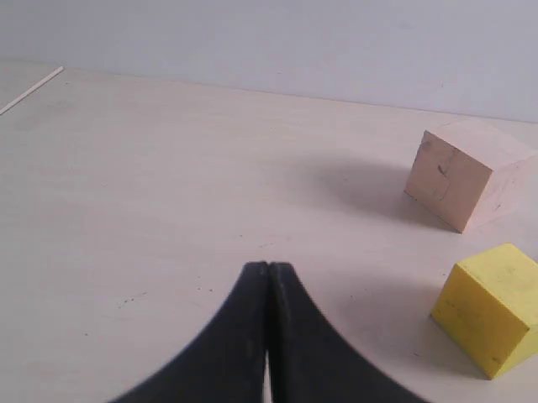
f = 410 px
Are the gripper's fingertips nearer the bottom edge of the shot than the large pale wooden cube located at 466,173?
Yes.

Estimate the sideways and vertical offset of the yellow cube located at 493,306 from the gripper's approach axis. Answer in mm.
The alignment correction needed for the yellow cube located at 493,306 in the gripper frame is 145 mm to the right and 99 mm down.

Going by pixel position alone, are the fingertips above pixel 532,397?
Yes.

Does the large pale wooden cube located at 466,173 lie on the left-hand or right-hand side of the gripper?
Right, as far as I can tell.

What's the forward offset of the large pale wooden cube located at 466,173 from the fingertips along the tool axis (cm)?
About 26.9 cm.

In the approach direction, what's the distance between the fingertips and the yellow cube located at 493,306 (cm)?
About 12.5 cm along the axis.

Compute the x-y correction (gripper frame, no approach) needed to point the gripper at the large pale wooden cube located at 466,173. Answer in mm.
It's 185 mm to the right and 57 mm down.

